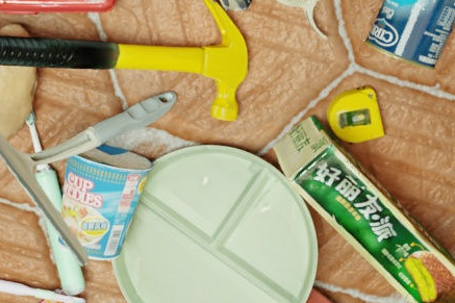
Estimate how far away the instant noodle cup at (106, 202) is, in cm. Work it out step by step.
Endpoints: (128, 150), (88, 256)
True size ≈ 12.3 cm
Size in pixels = √((128 − 88)² + (256 − 150)²) = 113 px
Focal length ≈ 960 px
Depth = focal length × true size ÷ size in pixels = 960 × 12.3 ÷ 113 = 104.5 cm
